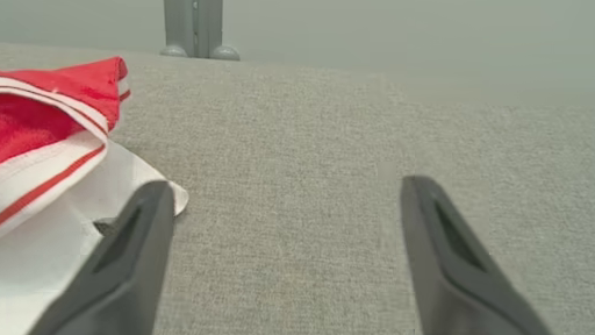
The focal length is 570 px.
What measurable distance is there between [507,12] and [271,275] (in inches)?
24.21

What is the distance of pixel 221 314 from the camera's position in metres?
0.222

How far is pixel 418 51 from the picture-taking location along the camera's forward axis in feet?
2.501

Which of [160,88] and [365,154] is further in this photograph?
[160,88]

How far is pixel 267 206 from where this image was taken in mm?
277

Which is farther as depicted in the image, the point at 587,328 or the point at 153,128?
the point at 153,128

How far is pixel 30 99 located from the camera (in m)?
0.214

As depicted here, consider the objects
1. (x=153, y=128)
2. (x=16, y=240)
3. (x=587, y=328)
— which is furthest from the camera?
(x=153, y=128)

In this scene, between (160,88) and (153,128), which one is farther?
(160,88)

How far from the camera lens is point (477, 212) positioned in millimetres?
294

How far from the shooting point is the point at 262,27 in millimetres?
736

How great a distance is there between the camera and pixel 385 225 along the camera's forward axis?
0.909ft

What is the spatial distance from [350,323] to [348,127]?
0.150 m

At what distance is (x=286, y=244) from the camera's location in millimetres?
256

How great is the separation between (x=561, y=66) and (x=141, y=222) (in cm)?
80.2

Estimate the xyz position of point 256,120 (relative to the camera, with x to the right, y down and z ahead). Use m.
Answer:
(-0.025, -0.028, 0.345)

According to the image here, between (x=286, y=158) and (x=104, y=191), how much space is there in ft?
0.337

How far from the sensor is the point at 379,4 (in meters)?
0.721

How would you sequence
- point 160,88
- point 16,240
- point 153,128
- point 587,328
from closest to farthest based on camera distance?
point 16,240 → point 587,328 → point 153,128 → point 160,88

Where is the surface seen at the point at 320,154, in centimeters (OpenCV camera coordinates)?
(1.2, -0.7, 31.9)

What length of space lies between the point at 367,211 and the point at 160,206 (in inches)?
7.62

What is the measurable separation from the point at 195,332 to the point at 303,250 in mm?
63

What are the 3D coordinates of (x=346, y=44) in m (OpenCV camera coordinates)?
(0.064, -0.160, 0.752)
